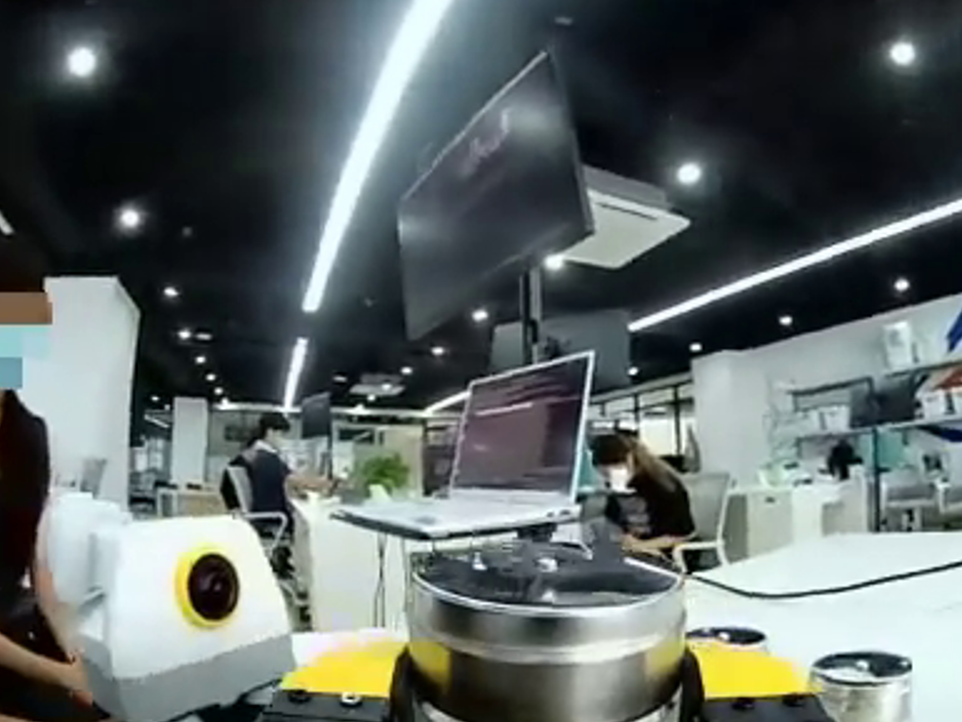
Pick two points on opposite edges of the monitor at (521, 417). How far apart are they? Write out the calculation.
Real size ~ 21.2 cm
Edges: (514, 489), (527, 368)
Size in the image = sqrt((527 - 514)**2 + (489 - 368)**2) = 122 px
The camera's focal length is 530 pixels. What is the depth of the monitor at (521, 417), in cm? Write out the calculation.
Distance = focal length * real size / size in the image = 530 * 21.2 / 122 = 92.1 cm
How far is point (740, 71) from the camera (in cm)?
232.0
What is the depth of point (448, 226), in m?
0.948
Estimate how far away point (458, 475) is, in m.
0.999
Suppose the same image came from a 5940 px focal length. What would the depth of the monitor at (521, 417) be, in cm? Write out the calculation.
Distance = focal length * real size / size in the image = 5940 * 21.2 / 122 = 1032.2 cm
